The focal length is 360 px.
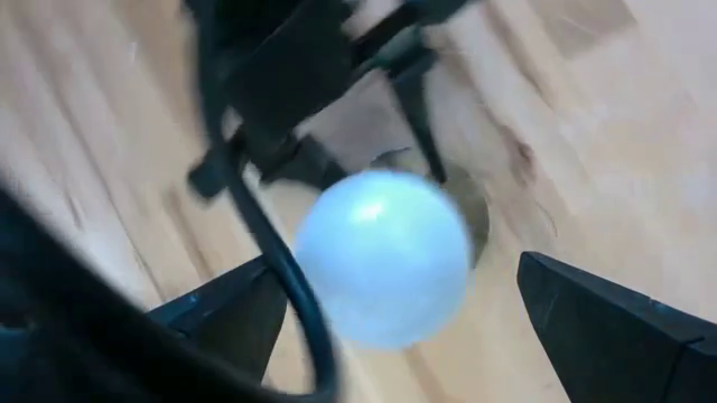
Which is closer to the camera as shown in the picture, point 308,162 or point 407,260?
point 407,260

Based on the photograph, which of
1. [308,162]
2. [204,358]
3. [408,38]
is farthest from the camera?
[308,162]

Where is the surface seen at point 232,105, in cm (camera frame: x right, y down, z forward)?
(-4.4, -3.4, 12.4)

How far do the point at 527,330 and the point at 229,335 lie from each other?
0.228 meters

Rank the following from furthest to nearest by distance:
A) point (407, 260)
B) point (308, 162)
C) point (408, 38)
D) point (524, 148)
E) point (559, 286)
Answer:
1. point (524, 148)
2. point (308, 162)
3. point (408, 38)
4. point (407, 260)
5. point (559, 286)

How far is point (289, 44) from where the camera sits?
0.394 ft

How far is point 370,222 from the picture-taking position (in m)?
0.108

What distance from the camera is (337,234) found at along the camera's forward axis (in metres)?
0.110

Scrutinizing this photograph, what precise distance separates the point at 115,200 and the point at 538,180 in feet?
1.107

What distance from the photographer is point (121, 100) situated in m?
0.305

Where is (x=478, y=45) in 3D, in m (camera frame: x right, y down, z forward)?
(0.079, -0.108, 0.242)

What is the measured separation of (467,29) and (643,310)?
0.225 meters

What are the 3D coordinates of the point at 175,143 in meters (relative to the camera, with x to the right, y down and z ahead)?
(-0.153, -0.050, 0.296)

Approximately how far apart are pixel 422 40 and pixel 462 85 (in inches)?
2.92

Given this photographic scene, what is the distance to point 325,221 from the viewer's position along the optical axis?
112 mm

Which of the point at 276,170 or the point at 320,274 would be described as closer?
the point at 320,274

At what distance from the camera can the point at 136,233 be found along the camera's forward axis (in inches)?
12.13

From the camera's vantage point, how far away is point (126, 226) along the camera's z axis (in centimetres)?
31.0

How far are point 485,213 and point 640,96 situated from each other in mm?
118

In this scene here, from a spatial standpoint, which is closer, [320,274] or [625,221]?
[320,274]

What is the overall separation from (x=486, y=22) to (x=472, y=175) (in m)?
0.102

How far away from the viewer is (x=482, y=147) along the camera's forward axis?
0.245 meters

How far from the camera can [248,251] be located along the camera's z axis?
11.26 inches
